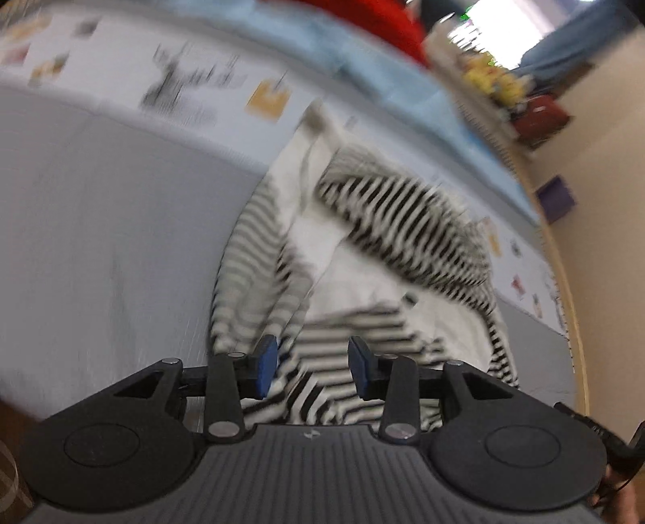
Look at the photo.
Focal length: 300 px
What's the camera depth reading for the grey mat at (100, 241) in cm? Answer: approximately 22.4 cm
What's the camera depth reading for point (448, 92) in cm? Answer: approximately 115.0 cm
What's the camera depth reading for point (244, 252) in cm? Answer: approximately 28.9 cm
